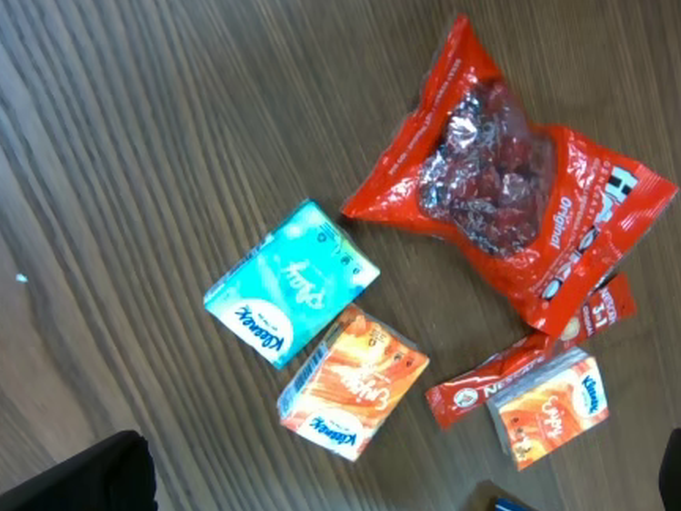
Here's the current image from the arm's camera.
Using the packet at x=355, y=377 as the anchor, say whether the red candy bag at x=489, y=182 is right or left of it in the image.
right
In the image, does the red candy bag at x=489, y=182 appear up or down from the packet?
up
